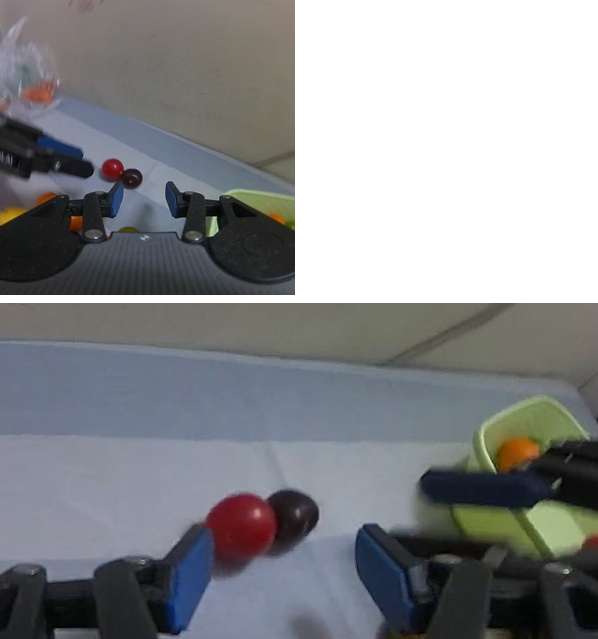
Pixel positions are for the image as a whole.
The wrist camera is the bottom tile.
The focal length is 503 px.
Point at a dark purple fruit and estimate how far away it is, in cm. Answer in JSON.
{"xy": [294, 513], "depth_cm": 23.3}
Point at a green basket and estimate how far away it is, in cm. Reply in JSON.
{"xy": [527, 422], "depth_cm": 36.6}
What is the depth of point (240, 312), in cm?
28.7
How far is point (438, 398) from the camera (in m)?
0.41
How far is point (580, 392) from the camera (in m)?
0.66
